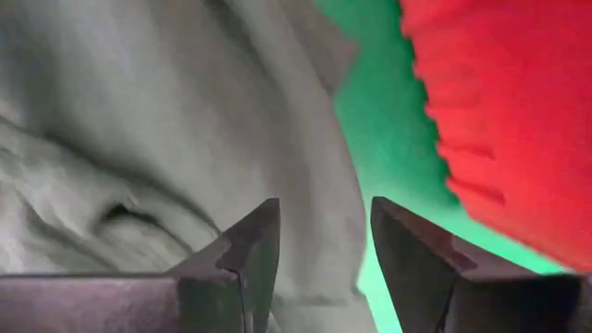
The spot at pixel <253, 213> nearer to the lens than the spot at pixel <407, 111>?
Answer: yep
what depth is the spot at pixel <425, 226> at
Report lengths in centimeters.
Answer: 8.0
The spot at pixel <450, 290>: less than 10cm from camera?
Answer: yep
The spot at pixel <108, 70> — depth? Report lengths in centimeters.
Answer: 17.7
